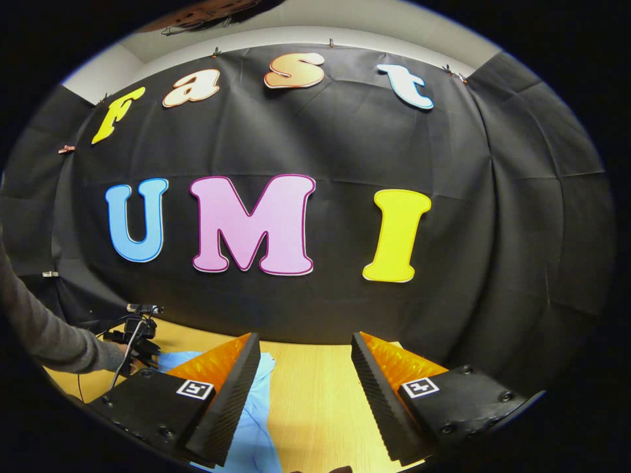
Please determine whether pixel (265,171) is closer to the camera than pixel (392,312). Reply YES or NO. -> YES
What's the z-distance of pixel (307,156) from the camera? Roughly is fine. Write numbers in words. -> five hundred twenty-eight millimetres
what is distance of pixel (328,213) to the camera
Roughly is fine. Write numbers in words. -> five hundred forty-eight millimetres
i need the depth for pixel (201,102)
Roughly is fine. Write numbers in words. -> four hundred eighty-five millimetres
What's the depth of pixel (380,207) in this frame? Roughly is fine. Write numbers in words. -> five hundred forty-six millimetres
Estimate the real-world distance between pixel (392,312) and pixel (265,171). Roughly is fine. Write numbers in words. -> six hundred sixteen millimetres
